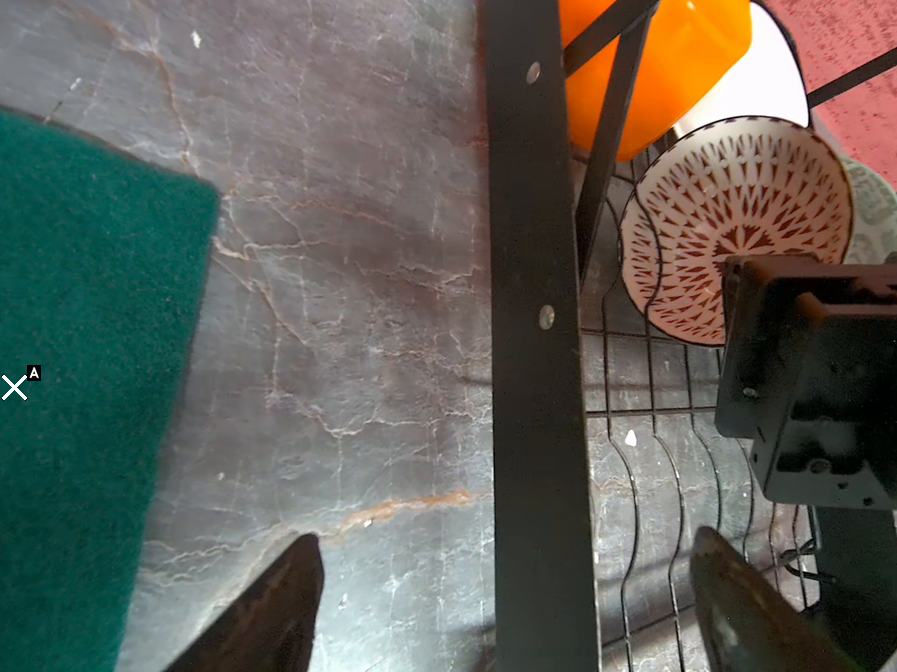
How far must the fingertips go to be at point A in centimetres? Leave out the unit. 13.1
